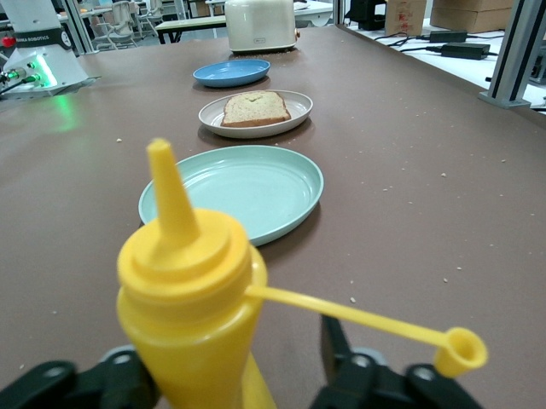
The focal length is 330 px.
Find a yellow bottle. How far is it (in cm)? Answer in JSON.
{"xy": [188, 266], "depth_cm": 8.2}
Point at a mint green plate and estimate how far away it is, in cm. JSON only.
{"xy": [270, 187], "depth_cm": 38.8}
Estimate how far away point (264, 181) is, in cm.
39.8
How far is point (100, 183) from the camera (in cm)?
44.5
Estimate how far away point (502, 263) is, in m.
0.270
